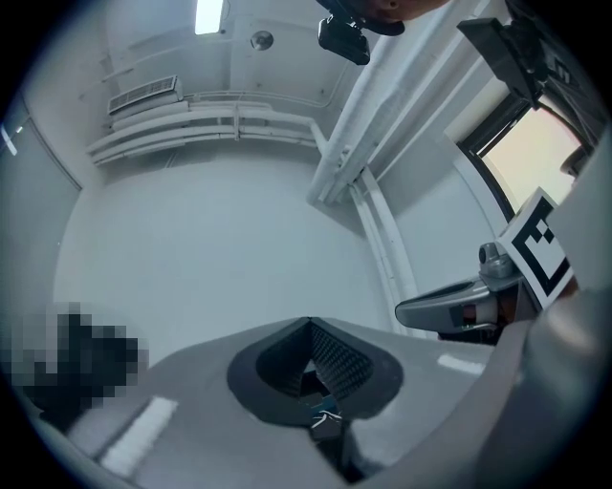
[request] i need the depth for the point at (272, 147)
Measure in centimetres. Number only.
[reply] 161.4
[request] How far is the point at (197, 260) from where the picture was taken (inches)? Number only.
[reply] 35.6
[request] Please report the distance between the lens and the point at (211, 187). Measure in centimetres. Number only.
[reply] 115.7
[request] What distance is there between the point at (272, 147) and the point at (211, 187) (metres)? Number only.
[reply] 0.956
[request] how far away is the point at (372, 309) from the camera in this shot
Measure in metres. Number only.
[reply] 1.162
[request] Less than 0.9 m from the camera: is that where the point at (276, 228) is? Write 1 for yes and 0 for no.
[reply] 0
